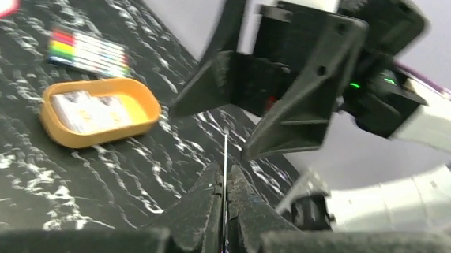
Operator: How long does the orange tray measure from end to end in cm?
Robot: 19.7cm
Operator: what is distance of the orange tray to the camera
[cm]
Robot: 63.4cm
